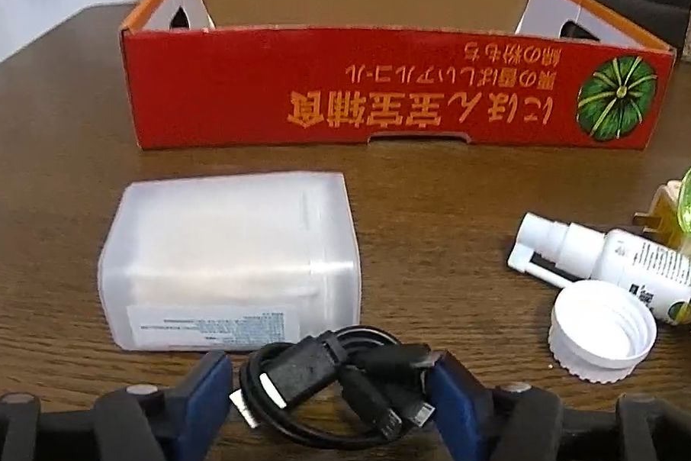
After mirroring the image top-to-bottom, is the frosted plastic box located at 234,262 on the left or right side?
left
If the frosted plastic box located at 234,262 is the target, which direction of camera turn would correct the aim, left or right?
left
